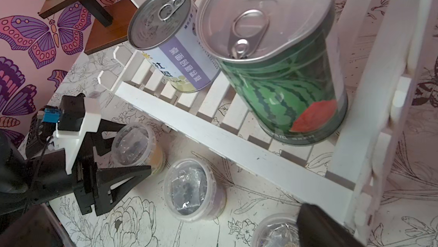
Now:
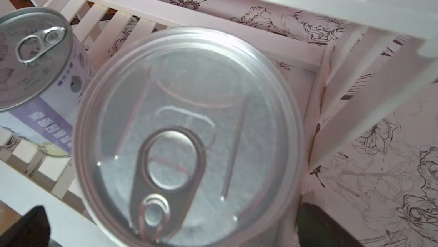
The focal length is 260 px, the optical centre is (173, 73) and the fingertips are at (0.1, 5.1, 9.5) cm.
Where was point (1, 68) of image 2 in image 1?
[151, 26]
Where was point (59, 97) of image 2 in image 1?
[185, 37]
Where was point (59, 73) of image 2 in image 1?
[184, 20]
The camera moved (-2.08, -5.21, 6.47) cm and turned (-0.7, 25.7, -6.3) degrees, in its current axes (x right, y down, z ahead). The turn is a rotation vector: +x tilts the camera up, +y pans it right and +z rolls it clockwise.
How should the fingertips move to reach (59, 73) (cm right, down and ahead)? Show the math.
Match in image 1: (184, 20)
Lens distortion: small, but non-square pixels can throw off triangulation
Depth ≈ 15.2 cm
Right of the camera = (x − centre x) × depth / focal length = (59 − 173) × 15.2 / 260 = -6.7 cm
Down from the camera = (y − centre y) × depth / focal length = (73 − 73) × 15.2 / 260 = 0.0 cm
Offset = (right, down, depth) − fingertips = (-6.7, 0.0, 15.2) − (0.1, 5.1, 9.5) = (-6.8, -5.1, 5.7) cm
Is that point where the fingertips would close? no
